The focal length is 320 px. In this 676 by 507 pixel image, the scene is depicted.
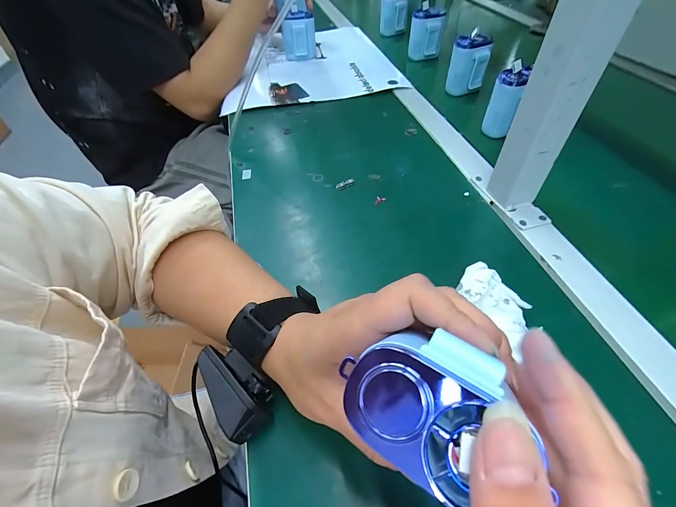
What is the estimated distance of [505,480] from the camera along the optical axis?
0.09 meters

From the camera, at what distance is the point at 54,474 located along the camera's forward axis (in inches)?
6.22

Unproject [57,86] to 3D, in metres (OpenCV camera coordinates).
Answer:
(-0.536, -0.319, 0.616)

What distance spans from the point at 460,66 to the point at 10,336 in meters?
0.63

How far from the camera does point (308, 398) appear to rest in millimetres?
169

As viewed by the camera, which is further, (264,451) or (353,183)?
(353,183)

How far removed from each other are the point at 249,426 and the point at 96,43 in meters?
0.65

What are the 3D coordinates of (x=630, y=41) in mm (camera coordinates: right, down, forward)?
(515, -373, 566)

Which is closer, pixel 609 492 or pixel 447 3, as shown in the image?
pixel 609 492

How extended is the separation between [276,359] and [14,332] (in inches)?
5.39

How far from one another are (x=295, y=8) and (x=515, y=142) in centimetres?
58.6

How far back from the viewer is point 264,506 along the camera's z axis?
0.22 metres

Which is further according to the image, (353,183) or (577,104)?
(353,183)

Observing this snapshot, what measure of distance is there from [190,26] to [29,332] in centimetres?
102.5

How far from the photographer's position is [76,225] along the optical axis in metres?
0.25

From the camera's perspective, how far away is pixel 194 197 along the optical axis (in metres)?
0.29

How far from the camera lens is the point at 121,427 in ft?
0.62

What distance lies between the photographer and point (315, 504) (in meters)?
0.22

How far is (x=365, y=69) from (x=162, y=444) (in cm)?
66.8

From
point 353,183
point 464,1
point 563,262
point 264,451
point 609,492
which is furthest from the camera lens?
point 464,1

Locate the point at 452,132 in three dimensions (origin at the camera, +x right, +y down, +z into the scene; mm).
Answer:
(171, -181, 480)

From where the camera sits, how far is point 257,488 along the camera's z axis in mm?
223

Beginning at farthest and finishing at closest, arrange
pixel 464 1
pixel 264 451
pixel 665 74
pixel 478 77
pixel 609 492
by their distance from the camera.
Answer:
pixel 464 1 → pixel 665 74 → pixel 478 77 → pixel 264 451 → pixel 609 492
